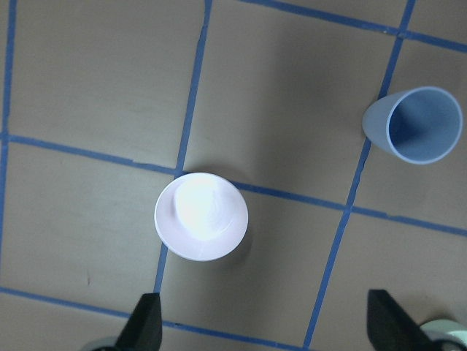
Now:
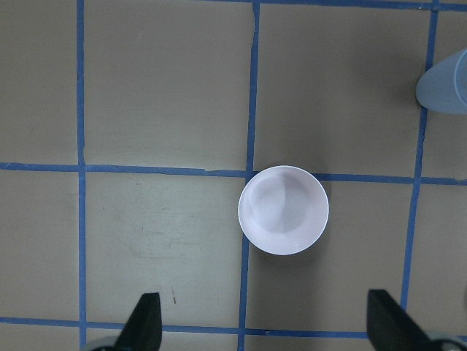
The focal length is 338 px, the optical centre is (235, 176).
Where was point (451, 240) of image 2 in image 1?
[368, 271]
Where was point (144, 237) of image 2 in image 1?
[64, 216]
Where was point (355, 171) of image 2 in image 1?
[287, 189]
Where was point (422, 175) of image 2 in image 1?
[354, 204]
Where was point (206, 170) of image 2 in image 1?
[134, 161]
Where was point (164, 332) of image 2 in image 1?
[75, 309]
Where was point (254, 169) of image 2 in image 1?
[184, 168]
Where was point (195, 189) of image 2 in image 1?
[121, 178]
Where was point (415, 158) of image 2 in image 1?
[349, 186]
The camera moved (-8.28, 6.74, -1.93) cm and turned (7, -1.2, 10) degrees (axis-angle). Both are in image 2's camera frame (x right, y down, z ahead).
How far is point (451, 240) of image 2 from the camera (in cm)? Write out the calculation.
In image 1: (368, 271)
Lens distortion: small
With the camera's turn undone = (368, 271) rotated by (-7, 1.2, -10) degrees = (401, 291)
Disparity in y = 291 - 240 = 51 px
Pixels from centre = 291 - 176 = 115 px
Depth = (focal length × move down - pixels from centre × move ahead) / disparity = (338 × 6.74 - 115 × (-1.93)) / 51 = (2278.12 - (-221.95)) / 51 = 2500.07 / 51 = 49.0 cm
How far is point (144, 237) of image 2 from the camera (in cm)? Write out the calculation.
In image 1: (64, 216)
Lens distortion: small
With the camera's turn undone = (64, 216) rotated by (-7, 1.2, -10) degrees = (82, 287)
Disparity in x = 82 - 144 = -62 px
Pixels from centre = 82 - 235 = -153 px
Depth = (focal length × move right - pixels from centre × move ahead) / disparity = (338 × (-8.28) - (-153) × (-1.93)) / (-62) = (-2798.64 - 295.29) / (-62) = -3093.93 / (-62) = 49.9 cm
